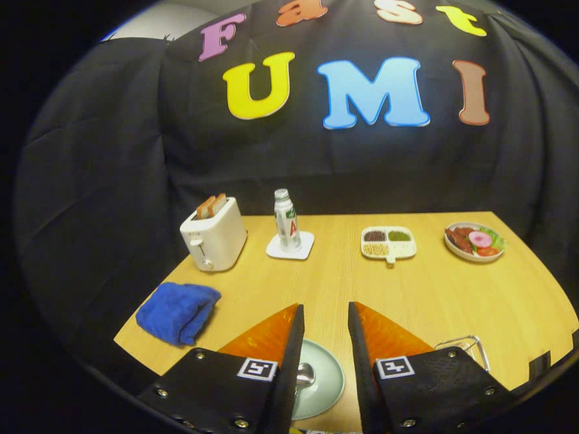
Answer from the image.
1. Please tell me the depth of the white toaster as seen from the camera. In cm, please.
49.1 cm
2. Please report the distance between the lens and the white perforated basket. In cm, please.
can't see any white perforated basket
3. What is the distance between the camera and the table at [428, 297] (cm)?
33.3 cm
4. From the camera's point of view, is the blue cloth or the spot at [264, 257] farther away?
the spot at [264, 257]
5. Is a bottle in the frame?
yes
